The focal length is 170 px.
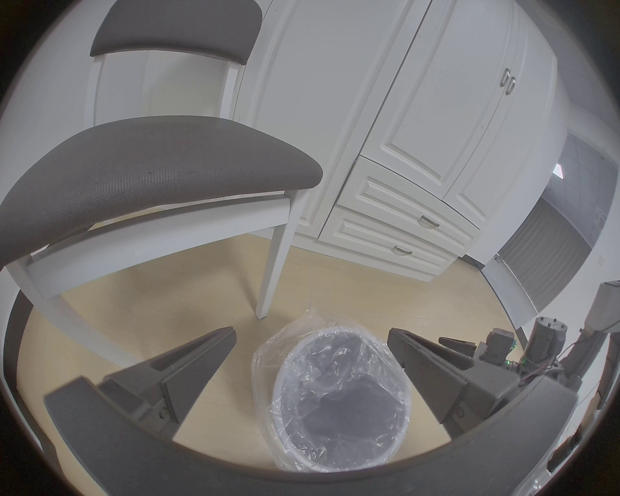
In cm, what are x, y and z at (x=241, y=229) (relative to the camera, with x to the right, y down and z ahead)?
(-8.1, -2.2, 18.9)

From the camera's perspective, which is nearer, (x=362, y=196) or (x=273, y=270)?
(x=273, y=270)

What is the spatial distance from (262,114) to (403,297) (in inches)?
36.82

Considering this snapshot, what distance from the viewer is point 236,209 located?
0.551 feet

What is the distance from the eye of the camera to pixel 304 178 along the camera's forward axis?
0.571 ft

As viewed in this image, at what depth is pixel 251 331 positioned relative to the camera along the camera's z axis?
424 millimetres

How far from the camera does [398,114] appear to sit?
14.77 inches

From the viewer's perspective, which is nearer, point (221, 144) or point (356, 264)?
point (221, 144)

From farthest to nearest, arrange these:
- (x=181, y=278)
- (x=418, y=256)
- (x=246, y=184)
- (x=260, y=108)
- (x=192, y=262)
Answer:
(x=418, y=256) → (x=192, y=262) → (x=181, y=278) → (x=260, y=108) → (x=246, y=184)

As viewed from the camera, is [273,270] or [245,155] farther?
[273,270]

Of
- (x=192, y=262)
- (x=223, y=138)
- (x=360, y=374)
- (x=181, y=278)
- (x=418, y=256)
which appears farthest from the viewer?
(x=418, y=256)

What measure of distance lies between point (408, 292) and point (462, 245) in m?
0.384

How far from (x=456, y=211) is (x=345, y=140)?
57.1 centimetres

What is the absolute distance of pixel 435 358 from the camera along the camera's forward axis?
4.9cm

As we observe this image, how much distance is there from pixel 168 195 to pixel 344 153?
50.4 centimetres

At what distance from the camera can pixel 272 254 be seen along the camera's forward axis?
0.295 meters

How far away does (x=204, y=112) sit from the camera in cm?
36.7

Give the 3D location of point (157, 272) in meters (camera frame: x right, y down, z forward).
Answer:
(-0.499, 0.076, 0.425)

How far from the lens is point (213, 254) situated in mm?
562

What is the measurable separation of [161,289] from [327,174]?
638mm

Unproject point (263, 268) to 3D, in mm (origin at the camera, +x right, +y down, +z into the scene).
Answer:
(-170, 74, 601)

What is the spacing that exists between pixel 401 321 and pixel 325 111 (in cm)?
81.5

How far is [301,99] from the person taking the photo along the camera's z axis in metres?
0.369
